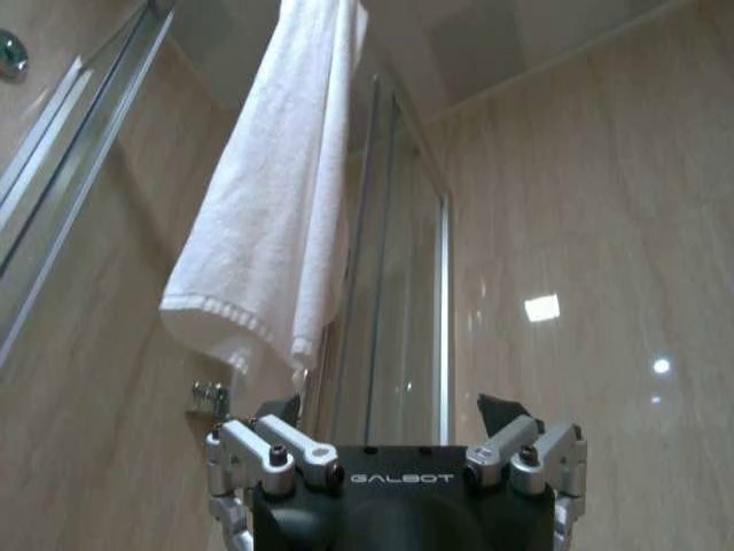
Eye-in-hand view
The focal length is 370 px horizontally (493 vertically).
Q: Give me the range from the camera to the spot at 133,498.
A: I'd say 110.5 cm.
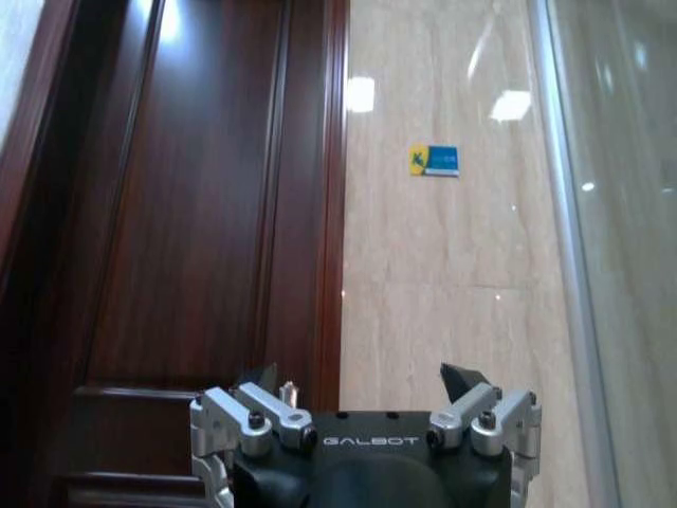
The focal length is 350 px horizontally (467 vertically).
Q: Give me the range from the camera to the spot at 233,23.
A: I'd say 105.1 cm.
